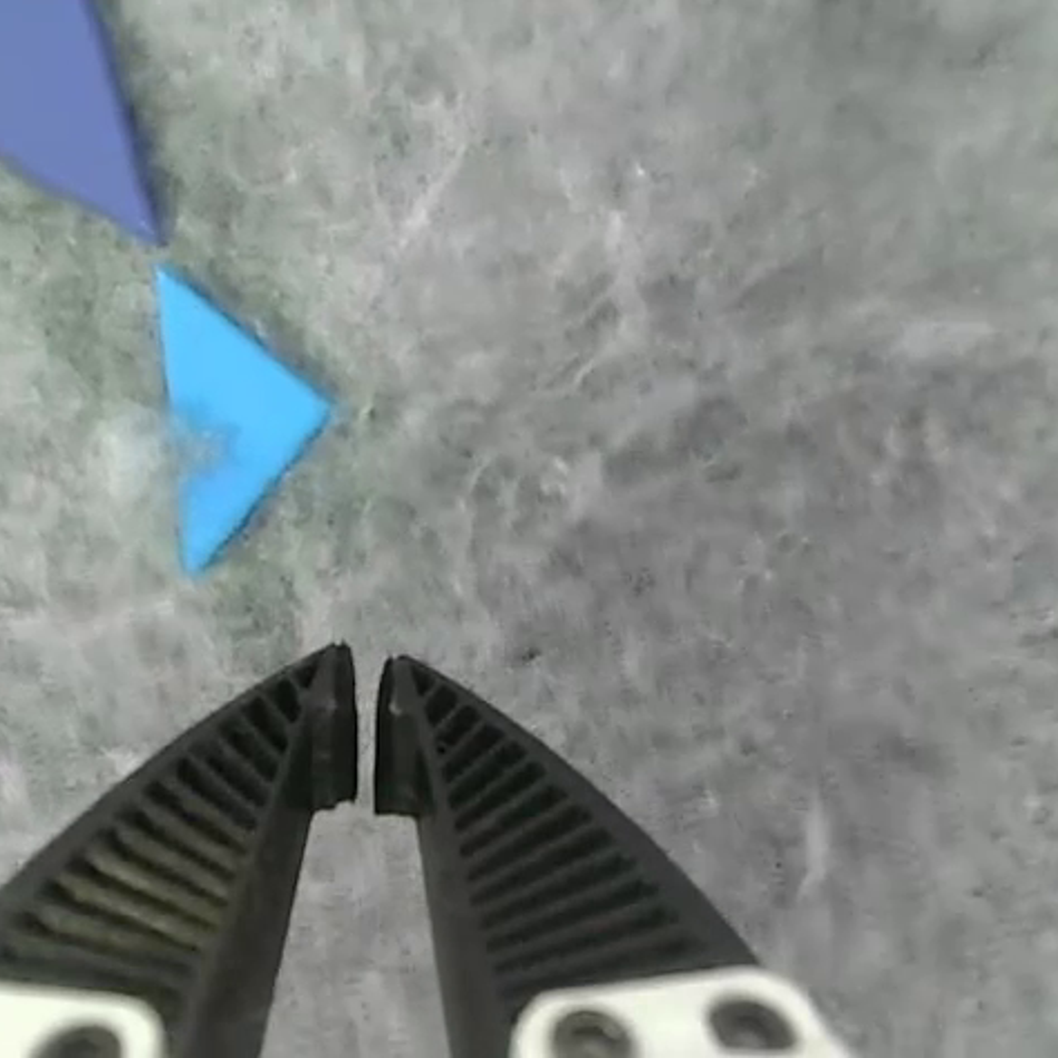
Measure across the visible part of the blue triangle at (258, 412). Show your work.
Physical size ≈ 2.4 cm
Edges: (174, 421), (331, 405)
Size in the image = √((331 − 174)² + (421 − 405)²) = 158 px
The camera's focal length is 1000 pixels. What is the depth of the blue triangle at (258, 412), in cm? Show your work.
Distance from the camera = focal length × physical size / size in the image = 1000 × 2.4 / 158 = 15.2 cm
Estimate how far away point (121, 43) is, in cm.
15.9
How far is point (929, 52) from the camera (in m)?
0.16
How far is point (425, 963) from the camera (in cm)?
16.4
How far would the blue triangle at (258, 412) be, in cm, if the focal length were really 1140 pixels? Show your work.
Distance from the camera = focal length × physical size / size in the image = 1140 × 2.4 / 158 = 17.3 cm
